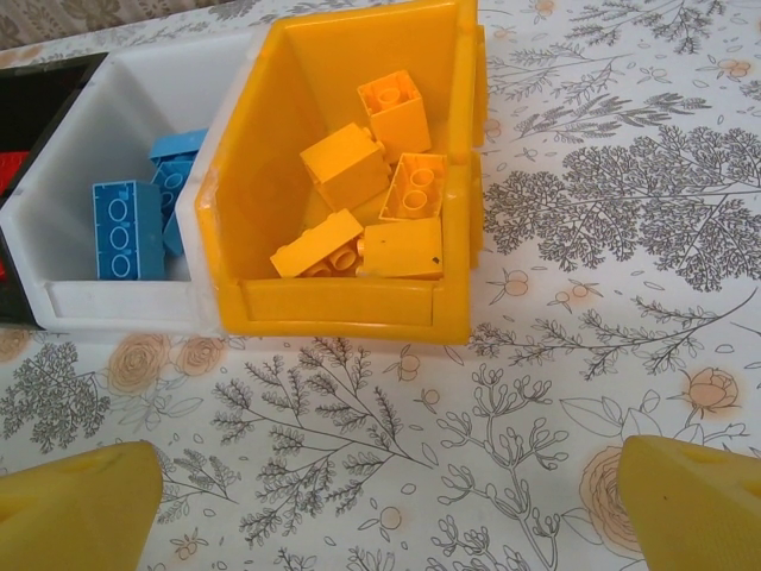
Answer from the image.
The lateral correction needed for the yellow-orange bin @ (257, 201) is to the left.
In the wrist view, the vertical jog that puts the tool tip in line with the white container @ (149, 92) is 0.06m up.
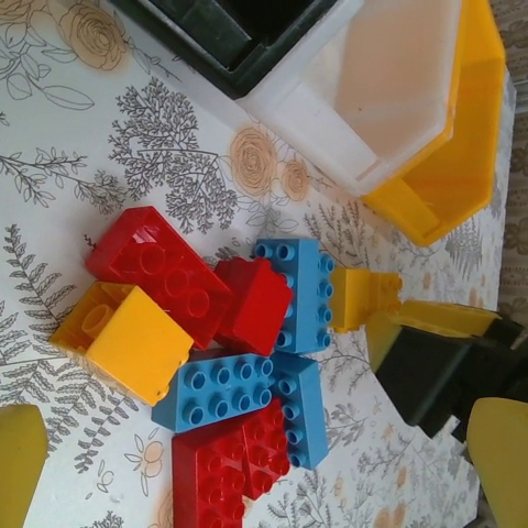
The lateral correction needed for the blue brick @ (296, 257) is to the right.
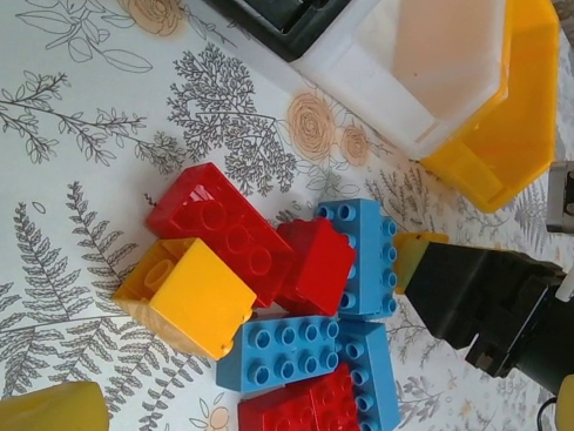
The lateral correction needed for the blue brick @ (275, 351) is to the left.
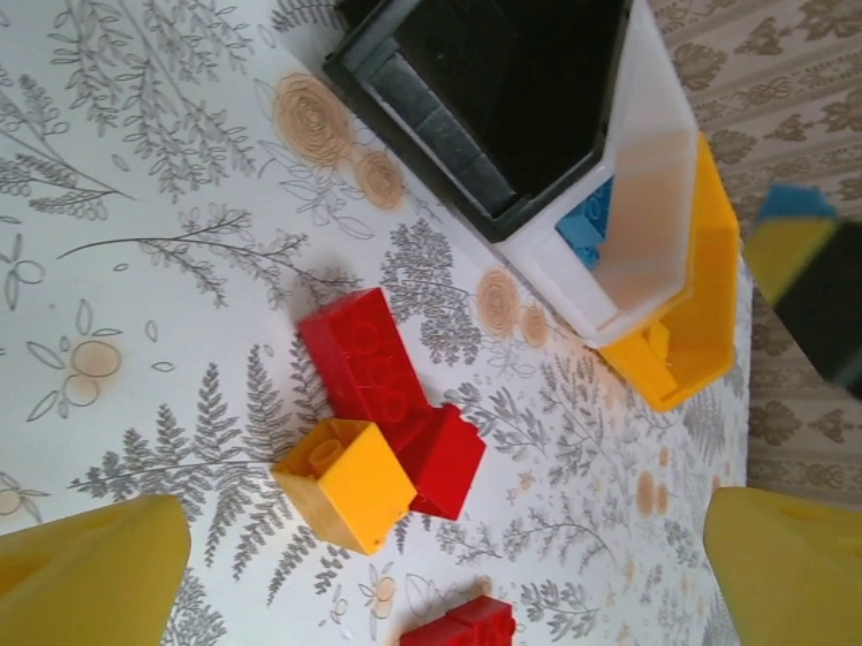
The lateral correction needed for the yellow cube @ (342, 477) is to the left.
